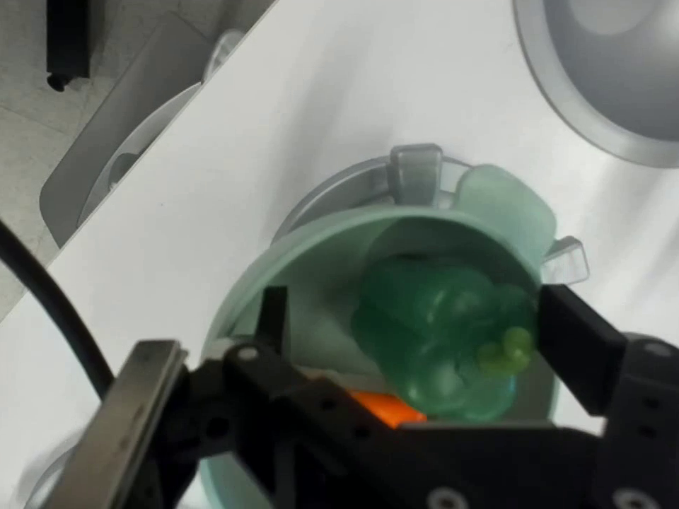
pixel (546,82) range from camera = 0.207 metres
depth at the green pepper near (438,331) = 0.161 metres
pixel (117,125) depth estimate = 0.417 metres
lens-to-pixel (35,209) distance = 1.077 metres
farther of pixel (376,457) and pixel (616,90) = pixel (616,90)
sensor-to-pixel (338,197) distance = 0.203 metres
pixel (114,120) camera depth = 0.416 metres
